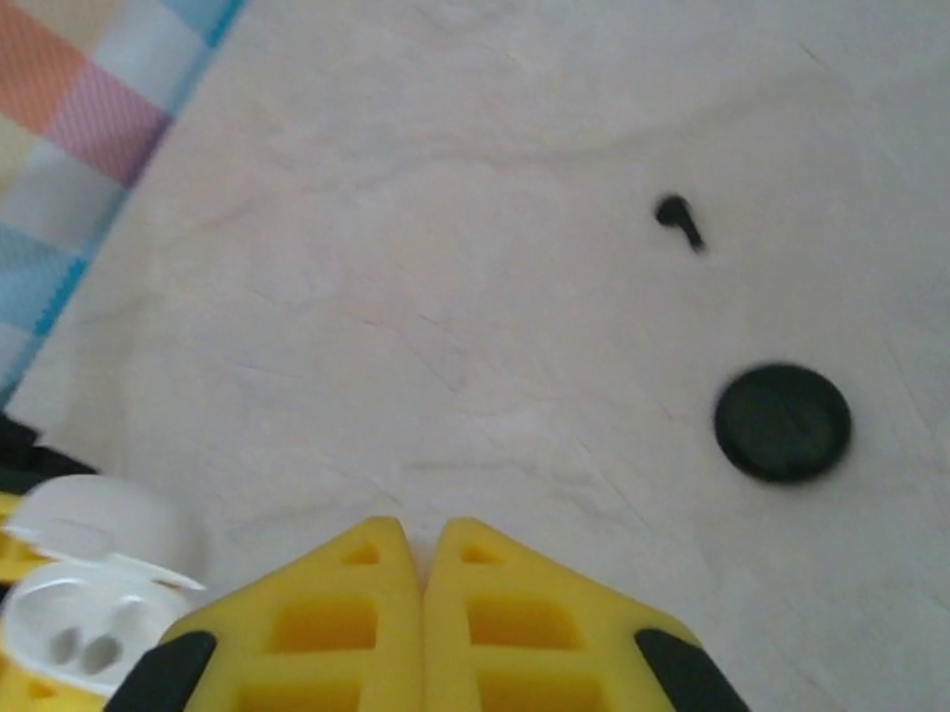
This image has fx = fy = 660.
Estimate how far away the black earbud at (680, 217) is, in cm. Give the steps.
Physical size ≈ 2.6 cm
Edges: (659, 201), (700, 233)
Apparent size = √((700 − 659)² + (233 − 201)²) = 52 px
Distance = focal length × physical size / apparent size = 660 × 2.6 / 52 = 33.0 cm
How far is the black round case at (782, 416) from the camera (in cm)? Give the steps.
Physical size ≈ 4.8 cm
Edges: (782, 362), (782, 483)
Apparent size = 483 − 362 = 121 px
Distance = focal length × physical size / apparent size = 660 × 4.8 / 121 = 26.2 cm
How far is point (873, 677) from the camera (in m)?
0.230
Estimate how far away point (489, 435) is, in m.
0.342
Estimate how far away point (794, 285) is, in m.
0.290
